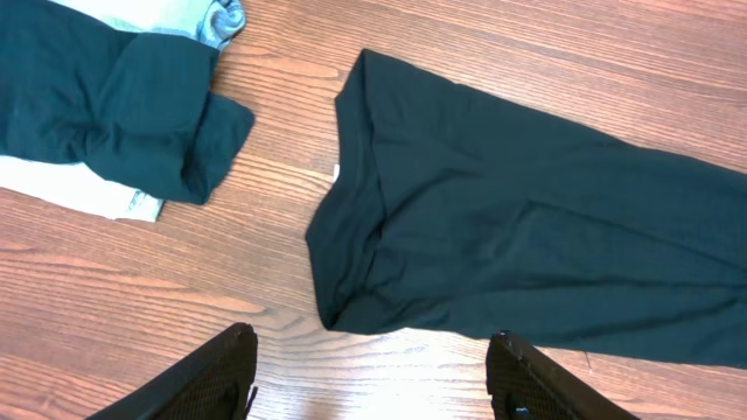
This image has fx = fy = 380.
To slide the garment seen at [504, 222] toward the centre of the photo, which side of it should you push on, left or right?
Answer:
Right
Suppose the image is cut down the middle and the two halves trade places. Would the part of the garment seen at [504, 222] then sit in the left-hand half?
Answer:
Yes
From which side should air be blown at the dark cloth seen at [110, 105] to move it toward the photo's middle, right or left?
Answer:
Left
